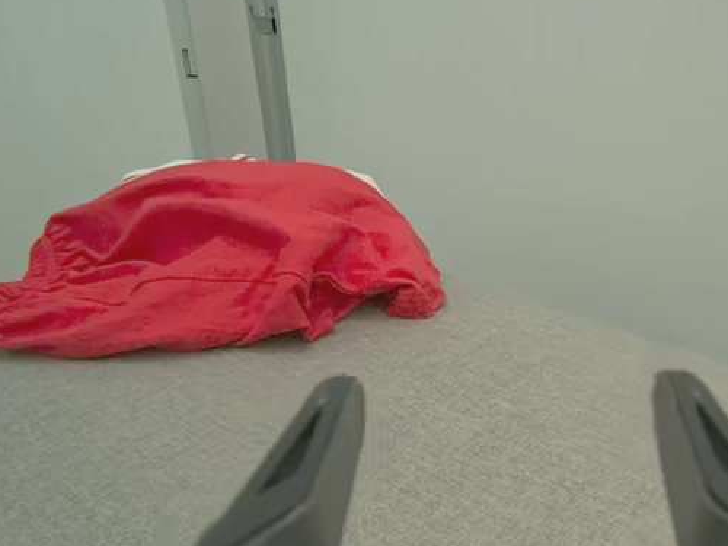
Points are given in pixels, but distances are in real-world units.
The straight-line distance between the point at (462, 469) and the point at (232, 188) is 26.1 centimeters.
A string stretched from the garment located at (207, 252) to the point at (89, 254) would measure 10.8 centimeters.
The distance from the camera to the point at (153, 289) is 42.4 centimeters.
